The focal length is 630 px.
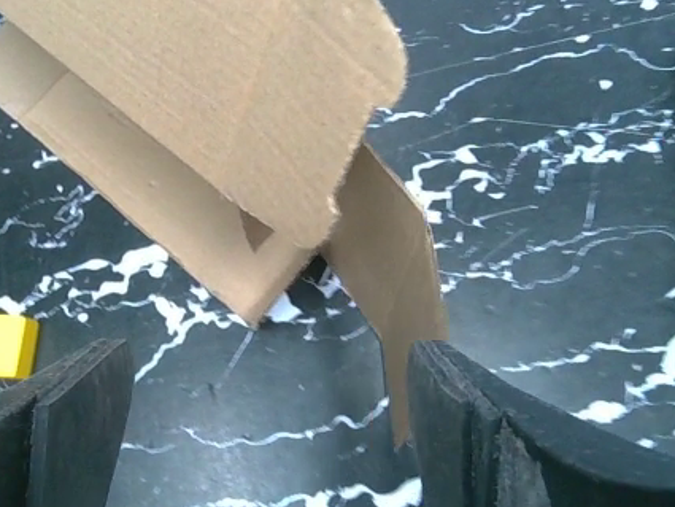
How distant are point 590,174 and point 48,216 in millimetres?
265

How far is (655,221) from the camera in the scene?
0.925 feet

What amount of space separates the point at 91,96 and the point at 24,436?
0.268 metres

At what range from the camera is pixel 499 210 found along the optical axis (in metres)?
0.291

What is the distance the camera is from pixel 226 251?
29.4 cm

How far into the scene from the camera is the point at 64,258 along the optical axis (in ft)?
1.005

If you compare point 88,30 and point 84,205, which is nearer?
point 88,30

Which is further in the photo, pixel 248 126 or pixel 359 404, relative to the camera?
pixel 359 404

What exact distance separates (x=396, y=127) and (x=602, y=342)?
13.5 cm

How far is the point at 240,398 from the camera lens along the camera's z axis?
276 millimetres

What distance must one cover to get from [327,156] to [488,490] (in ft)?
0.286

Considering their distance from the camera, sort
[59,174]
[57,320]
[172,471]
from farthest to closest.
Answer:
[59,174], [57,320], [172,471]

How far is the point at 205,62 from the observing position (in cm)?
17.7

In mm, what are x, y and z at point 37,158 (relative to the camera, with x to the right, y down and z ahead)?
(-160, -51, 326)

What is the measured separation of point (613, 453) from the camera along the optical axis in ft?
0.255

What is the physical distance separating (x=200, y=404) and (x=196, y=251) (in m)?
0.072

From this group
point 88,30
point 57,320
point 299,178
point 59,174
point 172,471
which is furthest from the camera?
point 59,174

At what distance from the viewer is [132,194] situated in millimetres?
311

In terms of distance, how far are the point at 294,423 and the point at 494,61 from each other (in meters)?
0.198

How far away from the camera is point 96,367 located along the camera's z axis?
0.124 meters

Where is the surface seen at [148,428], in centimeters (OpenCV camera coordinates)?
(-8.6, 7.9, 27.6)

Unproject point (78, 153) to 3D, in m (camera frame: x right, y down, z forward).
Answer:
(-0.136, -0.052, 0.321)

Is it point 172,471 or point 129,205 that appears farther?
point 129,205
